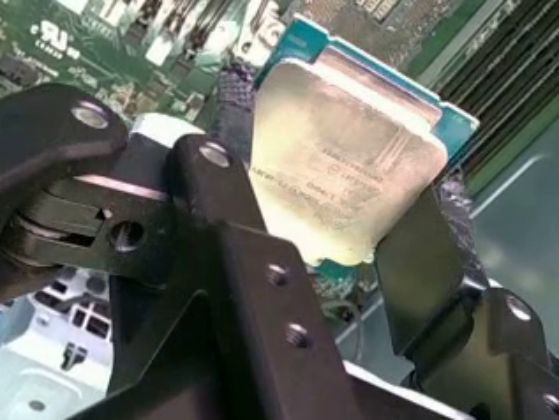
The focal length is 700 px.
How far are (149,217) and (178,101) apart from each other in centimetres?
18.9

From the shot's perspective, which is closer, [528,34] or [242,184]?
[242,184]

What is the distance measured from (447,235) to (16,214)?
81mm

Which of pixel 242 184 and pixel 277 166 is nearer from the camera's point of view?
pixel 242 184

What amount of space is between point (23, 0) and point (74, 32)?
22mm

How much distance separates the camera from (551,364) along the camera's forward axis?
4.41 inches

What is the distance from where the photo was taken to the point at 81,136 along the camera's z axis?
0.326ft

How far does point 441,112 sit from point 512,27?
137 mm

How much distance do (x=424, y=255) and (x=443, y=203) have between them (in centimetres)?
1.2

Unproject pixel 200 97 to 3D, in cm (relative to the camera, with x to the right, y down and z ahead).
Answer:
(-3.2, -4.6, 28.6)

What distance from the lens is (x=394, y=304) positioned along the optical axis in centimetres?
14.6

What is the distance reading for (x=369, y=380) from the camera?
9.1 centimetres

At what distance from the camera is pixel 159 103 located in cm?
28.8

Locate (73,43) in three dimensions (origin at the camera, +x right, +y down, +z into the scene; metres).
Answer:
(-0.081, -0.065, 0.274)

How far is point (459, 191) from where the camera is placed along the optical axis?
0.152 meters

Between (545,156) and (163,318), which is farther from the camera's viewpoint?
(545,156)

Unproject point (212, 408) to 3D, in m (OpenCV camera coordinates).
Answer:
(-0.007, 0.021, 0.073)

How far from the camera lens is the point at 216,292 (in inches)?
3.30

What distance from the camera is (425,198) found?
14.9cm

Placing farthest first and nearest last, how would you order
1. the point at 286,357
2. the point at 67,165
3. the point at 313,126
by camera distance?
the point at 313,126 > the point at 67,165 > the point at 286,357

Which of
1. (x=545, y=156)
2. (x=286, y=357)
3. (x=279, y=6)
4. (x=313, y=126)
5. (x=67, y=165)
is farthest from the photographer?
(x=545, y=156)

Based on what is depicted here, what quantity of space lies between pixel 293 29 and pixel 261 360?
8.2 cm

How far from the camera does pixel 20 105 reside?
98 mm
